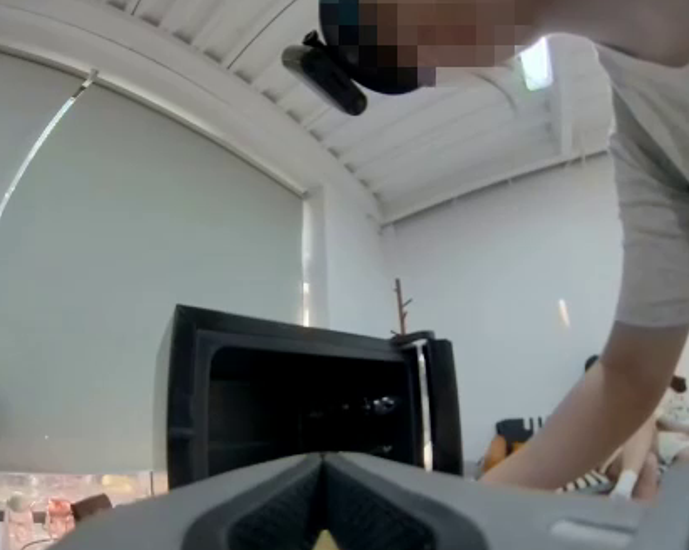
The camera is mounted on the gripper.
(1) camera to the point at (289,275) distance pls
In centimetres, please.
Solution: approx. 183 cm
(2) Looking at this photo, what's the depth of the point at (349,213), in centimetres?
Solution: approx. 247 cm
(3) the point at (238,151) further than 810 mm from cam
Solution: yes
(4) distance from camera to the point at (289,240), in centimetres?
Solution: approx. 197 cm
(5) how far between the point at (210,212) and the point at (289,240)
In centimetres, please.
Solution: approx. 67 cm
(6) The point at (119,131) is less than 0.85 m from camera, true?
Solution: no
